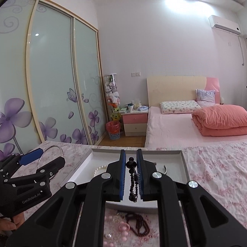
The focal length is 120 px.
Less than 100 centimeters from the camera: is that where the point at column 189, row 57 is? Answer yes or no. no
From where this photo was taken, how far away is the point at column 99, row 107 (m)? 2.193 meters
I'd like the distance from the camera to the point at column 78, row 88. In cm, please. 152.4 centimeters
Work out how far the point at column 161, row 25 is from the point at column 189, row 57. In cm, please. 86.0 centimeters
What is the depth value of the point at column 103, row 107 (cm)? 232.6 centimeters
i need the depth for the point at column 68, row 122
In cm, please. 138.3 centimeters
